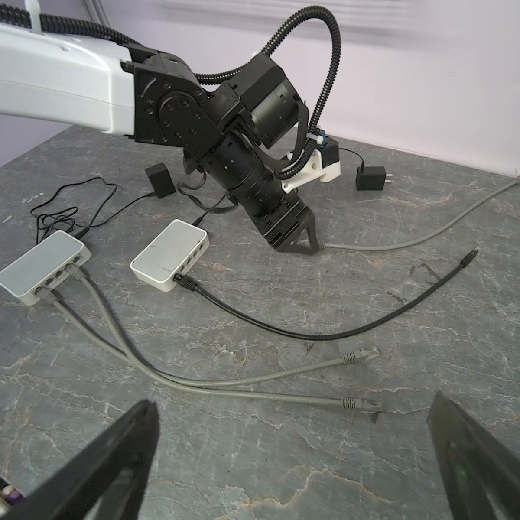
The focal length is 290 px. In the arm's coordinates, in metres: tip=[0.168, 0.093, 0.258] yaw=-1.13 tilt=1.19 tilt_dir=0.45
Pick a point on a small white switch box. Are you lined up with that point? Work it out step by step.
Small white switch box: at (167, 258)
Going straight down, the gripper lands at: (299, 489)
Gap right in the image ≈ -0.190 m
Gap up in the image ≈ 0.252 m
Image right, in the arm's axes = (cos(yaw), sin(yaw)) = (cos(-1.13), sin(-1.13)) = (0.427, -0.904)
Image up, in the arm's axes = (-sin(yaw), cos(yaw)) = (0.904, 0.427)
Move = gap right · image right + gap up · image up = -0.190 · (0.427, -0.904) + 0.252 · (0.904, 0.427) = (0.147, 0.279) m
New position = tip + move = (0.168, 0.093) + (0.147, 0.279) = (0.315, 0.372) m
Length of the move = √(0.147² + 0.279²) = 0.315 m
Lined up (within 0.02 m)? 0.315 ≥ 0.02, so no
